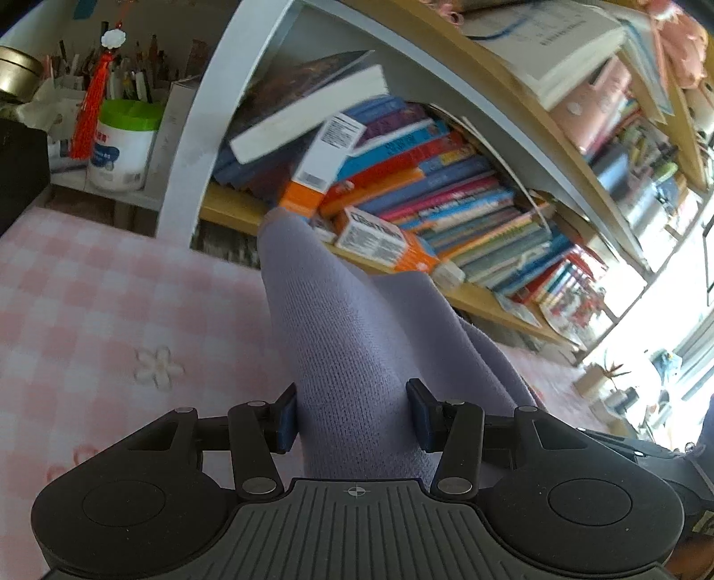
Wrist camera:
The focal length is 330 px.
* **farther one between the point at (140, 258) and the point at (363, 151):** The point at (363, 151).
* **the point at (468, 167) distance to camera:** 42.3 cm.
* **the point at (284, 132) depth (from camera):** 26.3 cm.
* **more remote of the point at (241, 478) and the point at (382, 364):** The point at (382, 364).
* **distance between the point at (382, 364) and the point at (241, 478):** 8.1 cm.
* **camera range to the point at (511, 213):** 50.4 cm.
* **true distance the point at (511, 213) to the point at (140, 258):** 53.3 cm.
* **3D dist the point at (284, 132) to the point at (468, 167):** 27.6 cm.
